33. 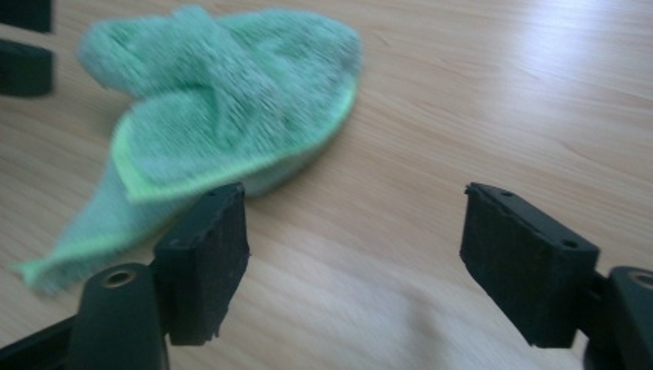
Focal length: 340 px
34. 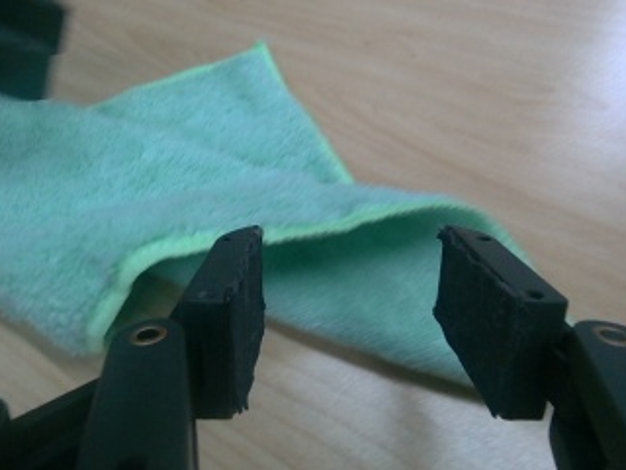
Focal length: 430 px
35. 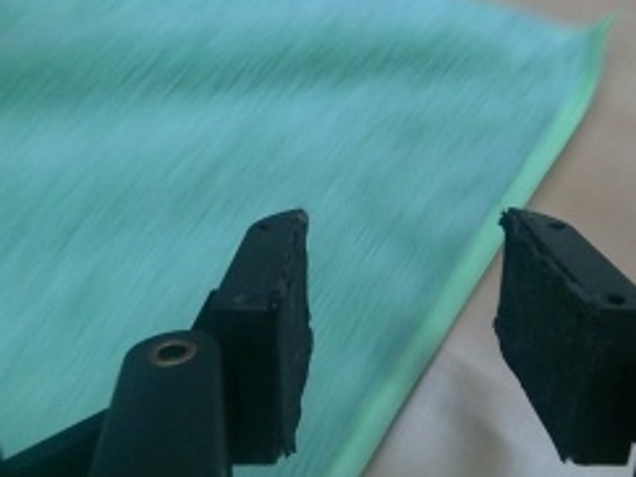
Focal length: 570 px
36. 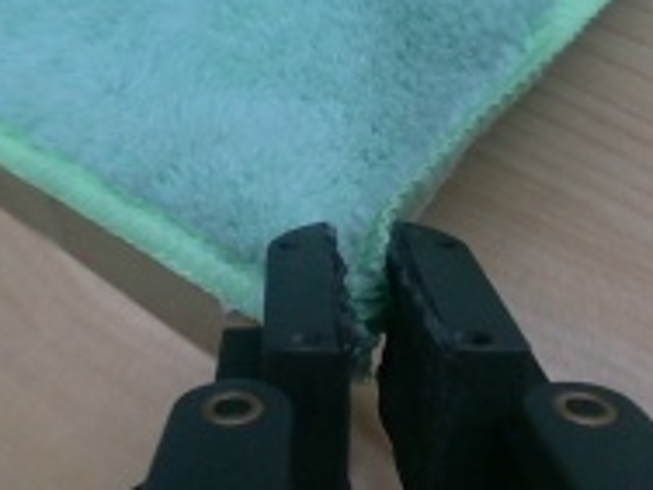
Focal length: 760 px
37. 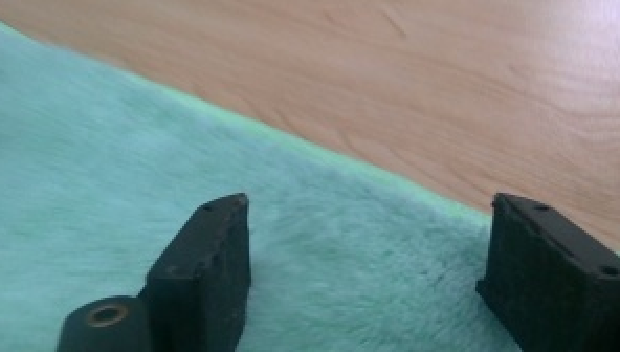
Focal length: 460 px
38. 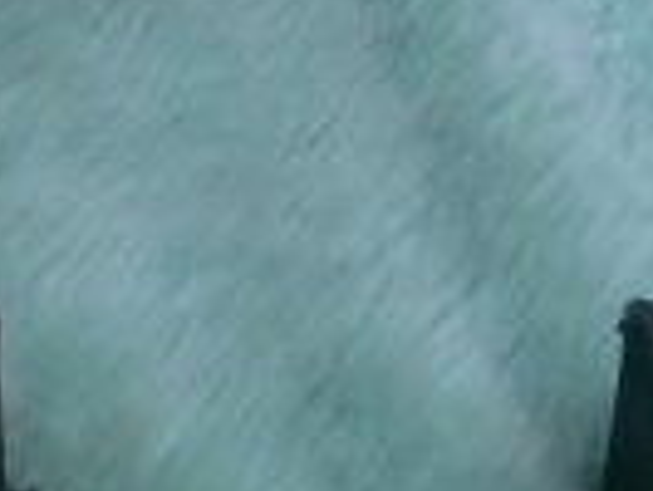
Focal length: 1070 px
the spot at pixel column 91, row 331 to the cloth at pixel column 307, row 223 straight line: 28 millimetres
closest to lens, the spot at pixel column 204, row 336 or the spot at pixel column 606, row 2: the spot at pixel column 204, row 336
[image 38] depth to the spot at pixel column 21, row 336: 114 millimetres
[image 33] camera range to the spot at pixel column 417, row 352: 123 millimetres
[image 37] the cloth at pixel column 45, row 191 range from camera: 136 millimetres
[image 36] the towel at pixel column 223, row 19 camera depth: 166 millimetres
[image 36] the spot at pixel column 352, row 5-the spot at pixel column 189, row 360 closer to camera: the spot at pixel column 189, row 360
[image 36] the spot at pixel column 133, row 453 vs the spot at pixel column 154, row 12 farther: the spot at pixel column 154, row 12
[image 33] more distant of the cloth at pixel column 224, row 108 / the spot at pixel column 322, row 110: the spot at pixel column 322, row 110
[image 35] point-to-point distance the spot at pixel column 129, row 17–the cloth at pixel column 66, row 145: 64 millimetres
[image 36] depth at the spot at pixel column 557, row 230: 138 millimetres
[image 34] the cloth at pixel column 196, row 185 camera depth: 183 millimetres
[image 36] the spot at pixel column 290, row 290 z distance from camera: 87 millimetres
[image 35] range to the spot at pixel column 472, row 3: 199 millimetres
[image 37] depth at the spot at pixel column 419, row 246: 116 millimetres
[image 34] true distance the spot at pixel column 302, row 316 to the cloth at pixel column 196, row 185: 75 millimetres
